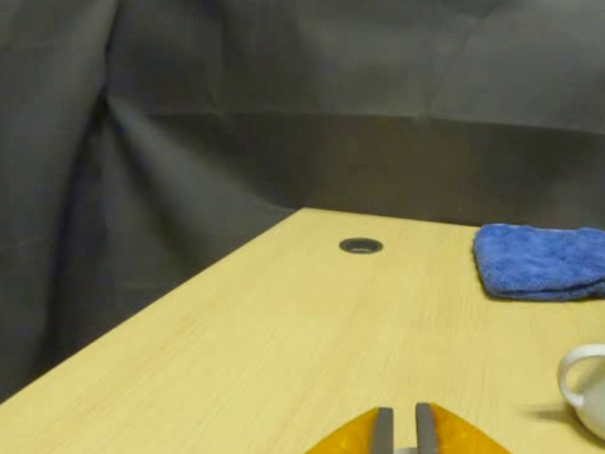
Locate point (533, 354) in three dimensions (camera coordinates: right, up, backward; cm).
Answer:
(17.5, -11.5, -26.1)

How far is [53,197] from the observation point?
2.100 feet

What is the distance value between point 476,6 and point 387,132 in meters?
0.261

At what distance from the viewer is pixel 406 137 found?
22.27 inches

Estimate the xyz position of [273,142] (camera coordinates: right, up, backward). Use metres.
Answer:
(-0.050, 0.152, -0.636)

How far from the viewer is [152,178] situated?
0.727m

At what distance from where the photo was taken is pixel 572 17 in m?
0.420

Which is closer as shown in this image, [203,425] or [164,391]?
[203,425]

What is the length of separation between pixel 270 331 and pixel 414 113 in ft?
1.349

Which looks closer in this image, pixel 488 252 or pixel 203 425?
pixel 203 425

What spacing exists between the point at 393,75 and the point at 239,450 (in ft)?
1.812

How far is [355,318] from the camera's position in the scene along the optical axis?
341 mm

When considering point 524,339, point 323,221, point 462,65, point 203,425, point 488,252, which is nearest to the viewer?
point 203,425

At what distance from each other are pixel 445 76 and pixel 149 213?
1.943ft

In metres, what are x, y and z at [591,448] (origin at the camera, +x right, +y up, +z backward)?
(0.158, -0.150, -0.156)

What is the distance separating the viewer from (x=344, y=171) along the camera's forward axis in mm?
614

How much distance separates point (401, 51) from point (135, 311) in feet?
2.589

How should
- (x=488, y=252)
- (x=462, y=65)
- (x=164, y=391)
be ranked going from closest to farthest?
1. (x=164, y=391)
2. (x=488, y=252)
3. (x=462, y=65)

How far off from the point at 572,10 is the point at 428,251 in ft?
1.541

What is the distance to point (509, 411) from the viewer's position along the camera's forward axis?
0.205m

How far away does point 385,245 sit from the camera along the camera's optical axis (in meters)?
0.519

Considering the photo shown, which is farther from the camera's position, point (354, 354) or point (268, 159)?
point (268, 159)

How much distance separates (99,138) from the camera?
2.317 feet
